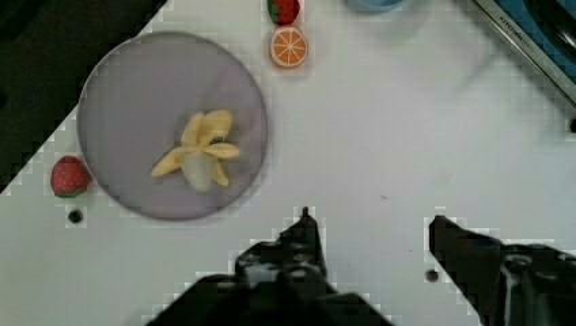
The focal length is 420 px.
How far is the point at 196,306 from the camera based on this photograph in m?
0.093

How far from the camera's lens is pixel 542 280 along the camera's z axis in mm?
113

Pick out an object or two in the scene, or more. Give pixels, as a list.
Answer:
- grey-lavender plate (136, 95)
- bare white table (379, 136)
- banana (200, 155)

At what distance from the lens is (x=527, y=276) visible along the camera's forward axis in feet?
0.381
